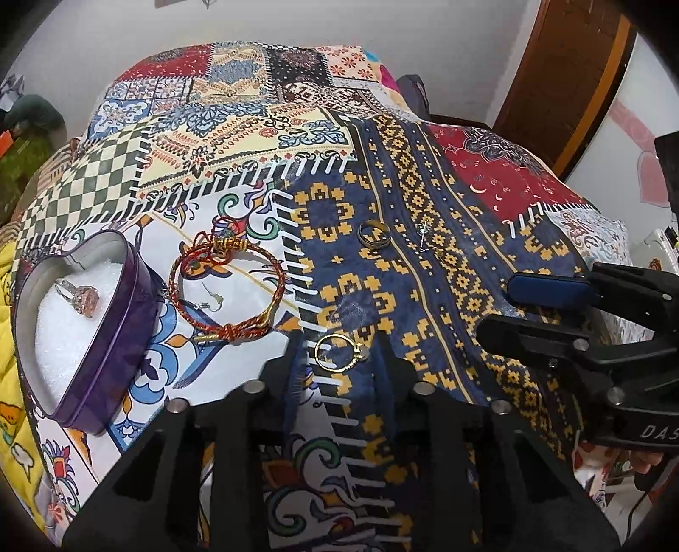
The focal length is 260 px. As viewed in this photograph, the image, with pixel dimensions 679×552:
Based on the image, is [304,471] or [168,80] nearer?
[304,471]

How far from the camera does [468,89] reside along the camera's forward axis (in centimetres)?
135.8

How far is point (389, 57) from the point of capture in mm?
1087

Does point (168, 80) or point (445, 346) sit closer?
point (445, 346)

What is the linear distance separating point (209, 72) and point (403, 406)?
0.66m

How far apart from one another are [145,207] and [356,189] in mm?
154

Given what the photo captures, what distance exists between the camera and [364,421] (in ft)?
0.32

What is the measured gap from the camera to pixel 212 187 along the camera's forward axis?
15.3 cm

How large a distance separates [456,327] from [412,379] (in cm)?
6.6

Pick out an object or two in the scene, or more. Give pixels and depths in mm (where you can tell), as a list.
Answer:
- small silver earring [422,234]: 174 mm
- wooden door [565,85]
- red-and-gold thread bracelet [225,289]
- purple heart-shaped tin [106,340]
- dark band ring [374,236]
- thin gold ring [338,353]

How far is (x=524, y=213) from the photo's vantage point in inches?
6.05

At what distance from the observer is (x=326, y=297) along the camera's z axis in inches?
5.13

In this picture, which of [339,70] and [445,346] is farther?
[339,70]

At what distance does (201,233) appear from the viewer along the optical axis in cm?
13.9

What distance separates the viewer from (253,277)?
130mm

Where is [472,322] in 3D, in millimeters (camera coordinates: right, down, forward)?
(78, 29, 138)

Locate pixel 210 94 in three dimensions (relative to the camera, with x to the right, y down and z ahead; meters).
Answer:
(-0.250, -0.345, 0.367)

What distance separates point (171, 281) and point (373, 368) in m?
0.11
